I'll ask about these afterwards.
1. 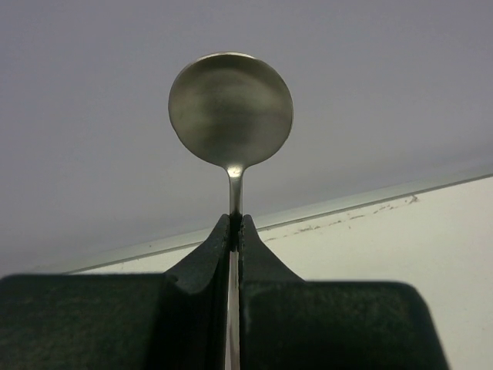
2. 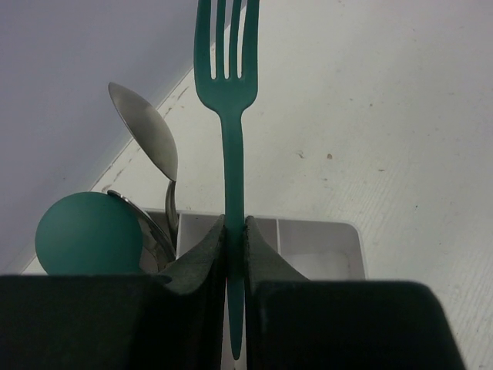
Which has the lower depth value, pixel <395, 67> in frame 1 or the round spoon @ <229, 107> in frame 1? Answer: the round spoon @ <229, 107> in frame 1
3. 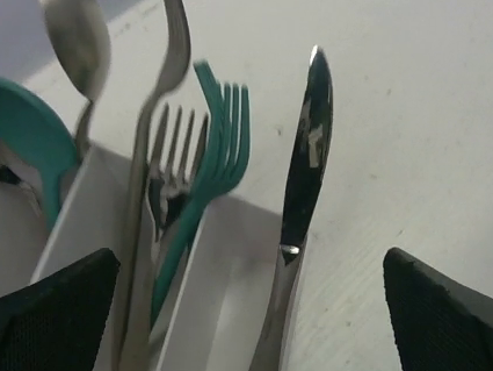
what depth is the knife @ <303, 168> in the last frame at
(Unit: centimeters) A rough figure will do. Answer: about 20 cm
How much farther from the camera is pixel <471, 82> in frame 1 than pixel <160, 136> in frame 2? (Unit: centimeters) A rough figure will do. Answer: 23 cm
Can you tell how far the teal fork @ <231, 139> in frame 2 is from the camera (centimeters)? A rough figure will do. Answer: about 12 cm
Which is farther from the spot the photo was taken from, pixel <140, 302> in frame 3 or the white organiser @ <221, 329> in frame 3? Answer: the white organiser @ <221, 329> in frame 3
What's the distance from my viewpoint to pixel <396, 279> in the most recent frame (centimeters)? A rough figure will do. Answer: about 12 cm
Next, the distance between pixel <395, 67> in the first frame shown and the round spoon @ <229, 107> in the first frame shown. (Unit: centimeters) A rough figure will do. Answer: about 28 cm
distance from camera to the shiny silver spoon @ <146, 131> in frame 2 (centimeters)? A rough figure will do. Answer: about 12 cm
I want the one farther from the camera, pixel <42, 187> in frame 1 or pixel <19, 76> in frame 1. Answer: pixel <42, 187> in frame 1
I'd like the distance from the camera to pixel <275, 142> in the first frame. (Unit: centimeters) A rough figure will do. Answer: about 13 cm
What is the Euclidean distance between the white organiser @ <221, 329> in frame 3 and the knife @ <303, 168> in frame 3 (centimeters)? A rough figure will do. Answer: about 12 cm
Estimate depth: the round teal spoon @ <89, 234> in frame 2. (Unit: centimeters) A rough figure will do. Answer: about 12 cm
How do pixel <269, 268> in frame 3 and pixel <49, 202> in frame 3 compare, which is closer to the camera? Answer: pixel <49, 202> in frame 3
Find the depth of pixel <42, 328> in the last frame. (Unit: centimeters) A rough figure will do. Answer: about 10 cm
